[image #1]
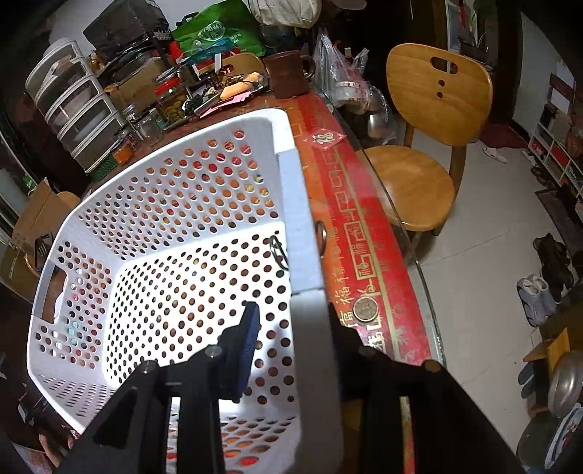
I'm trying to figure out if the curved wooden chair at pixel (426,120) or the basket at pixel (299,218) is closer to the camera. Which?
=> The basket.
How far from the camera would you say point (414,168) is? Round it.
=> 75 centimeters.
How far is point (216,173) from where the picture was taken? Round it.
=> 19 centimeters.
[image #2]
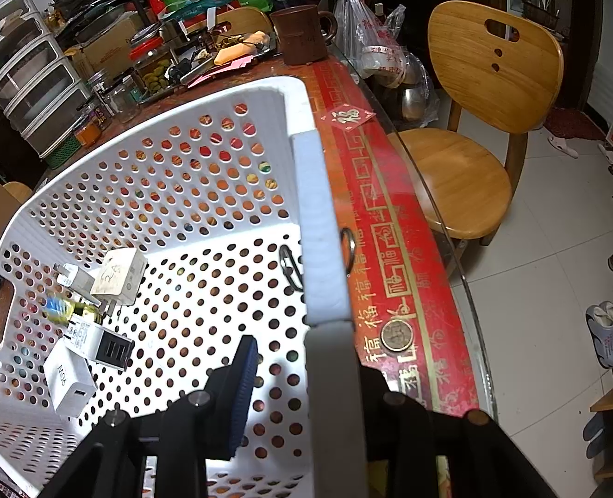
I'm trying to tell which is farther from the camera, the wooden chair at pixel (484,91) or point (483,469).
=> The wooden chair at pixel (484,91).
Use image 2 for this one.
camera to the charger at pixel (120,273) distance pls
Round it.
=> 23 centimeters.
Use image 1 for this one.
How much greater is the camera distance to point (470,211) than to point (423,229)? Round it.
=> 36 centimeters.
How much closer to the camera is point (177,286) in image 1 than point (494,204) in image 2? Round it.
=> 44 centimeters.
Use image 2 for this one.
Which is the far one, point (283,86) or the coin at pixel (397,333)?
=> The coin at pixel (397,333).
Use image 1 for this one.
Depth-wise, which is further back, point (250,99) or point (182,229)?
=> Point (250,99).
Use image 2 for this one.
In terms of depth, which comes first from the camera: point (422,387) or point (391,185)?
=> Point (422,387).
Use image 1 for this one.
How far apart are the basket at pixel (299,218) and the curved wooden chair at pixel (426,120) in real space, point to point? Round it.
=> 94 centimeters.
